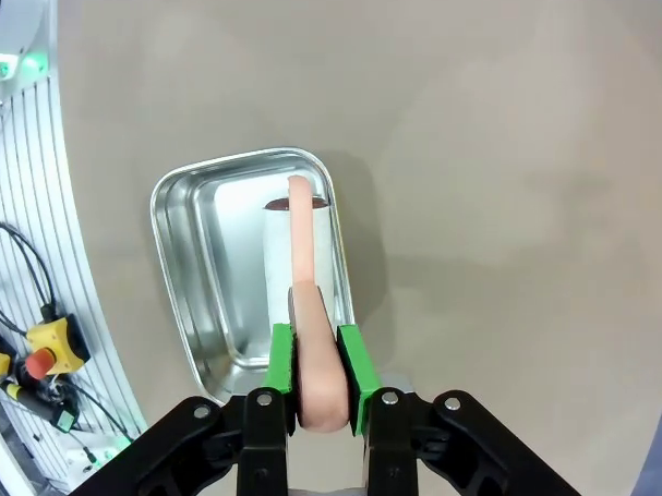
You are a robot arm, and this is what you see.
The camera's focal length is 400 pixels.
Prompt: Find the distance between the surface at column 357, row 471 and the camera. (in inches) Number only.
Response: 14.2

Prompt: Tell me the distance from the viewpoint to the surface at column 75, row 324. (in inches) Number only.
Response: 20.3

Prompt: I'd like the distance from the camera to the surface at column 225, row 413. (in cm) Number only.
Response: 10.1

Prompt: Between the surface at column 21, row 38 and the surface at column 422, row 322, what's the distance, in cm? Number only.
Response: 64.8

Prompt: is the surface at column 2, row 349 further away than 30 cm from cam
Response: yep

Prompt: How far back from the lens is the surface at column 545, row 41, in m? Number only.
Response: 0.257

